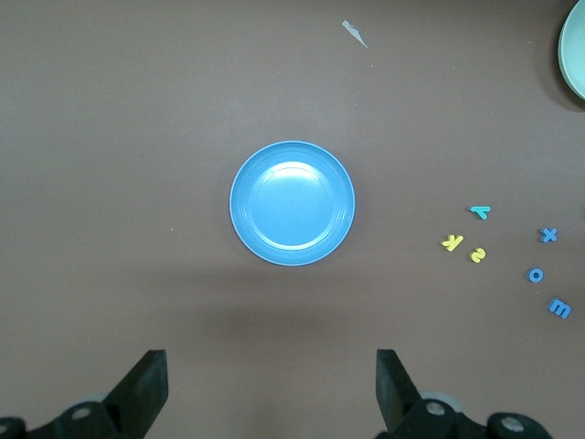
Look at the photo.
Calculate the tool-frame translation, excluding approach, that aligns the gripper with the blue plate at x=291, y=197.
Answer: right by 3 millimeters, then up by 69 millimeters
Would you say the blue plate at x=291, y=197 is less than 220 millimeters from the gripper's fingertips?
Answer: nope
